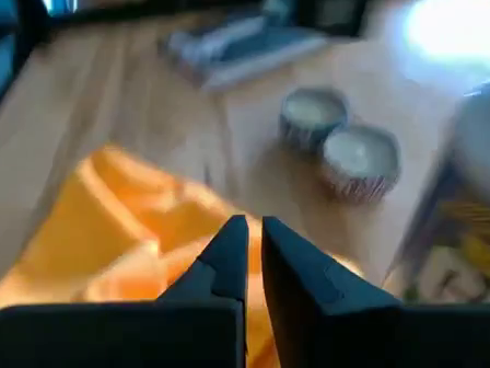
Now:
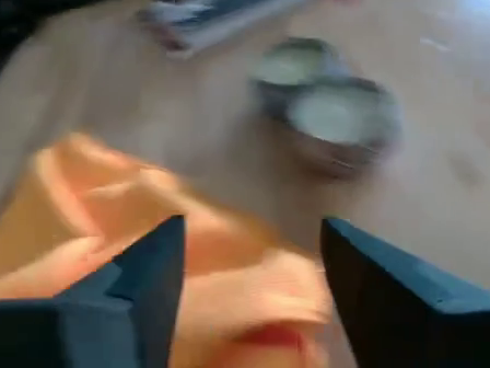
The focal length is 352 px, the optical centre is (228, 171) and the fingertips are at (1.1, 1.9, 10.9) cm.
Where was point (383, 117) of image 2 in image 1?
[392, 161]
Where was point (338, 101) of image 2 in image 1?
[355, 144]
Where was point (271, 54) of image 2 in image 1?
[292, 99]
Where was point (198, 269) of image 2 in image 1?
[254, 273]
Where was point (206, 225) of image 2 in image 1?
[255, 235]
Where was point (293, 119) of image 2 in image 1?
[320, 155]
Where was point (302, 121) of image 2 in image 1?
[328, 157]
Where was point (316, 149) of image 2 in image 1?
[339, 181]
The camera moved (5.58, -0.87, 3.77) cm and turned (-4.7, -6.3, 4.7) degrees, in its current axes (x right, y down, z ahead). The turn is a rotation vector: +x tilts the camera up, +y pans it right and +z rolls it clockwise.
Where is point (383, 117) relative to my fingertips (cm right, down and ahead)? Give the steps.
In image 1: (392, 161)
Lens distortion: small
Corrected for the turn = (392, 161) rotated by (4.7, 6.3, -4.7) degrees = (441, 114)
Parallax in x = 441 − 383 = 58 px
Pixels from centre = 441 − 228 = 213 px
Depth = (focal length × move right − pixels from centre × move ahead) / parallax = (352 × 5.58 − 213 × 3.77) / 58 = (1964.16 − 803.01) / 58 = 1161.15 / 58 = 20.0 cm
Right of the camera = (x − centre x) × depth / focal length = (383 − 228) × 20.0 / 352 = 8.8 cm
Down from the camera = (y − centre y) × depth / focal length = (117 − 171) × 20.0 / 352 = -3.1 cm
Offset = (right, down, depth) − fingertips = (8.8, -3.1, 20.0) − (1.1, 1.9, 10.9) = (7.7, -5.0, 9.1) cm
Between the fingers? no
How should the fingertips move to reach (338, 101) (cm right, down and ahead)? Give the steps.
In image 1: (355, 144)
Lens distortion: small
Corrected for the turn = (355, 144) rotated by (4.7, 6.3, -4.7) degrees = (398, 100)
Parallax in x = 398 − 338 = 60 px
Pixels from centre = 398 − 228 = 170 px
Depth = (focal length × move right − pixels from centre × move ahead) / parallax = (352 × 5.58 − 170 × 3.77) / 60 = (1964.16 − 640.9) / 60 = 1323.26 / 60 = 22.1 cm
Right of the camera = (x − centre x) × depth / focal length = (338 − 228) × 22.1 / 352 = 6.9 cm
Down from the camera = (y − centre y) × depth / focal length = (101 − 171) × 22.1 / 352 = -4.4 cm
Offset = (right, down, depth) − fingertips = (6.9, -4.4, 22.1) − (1.1, 1.9, 10.9) = (5.8, -6.3, 11.2) cm
Between the fingers? no
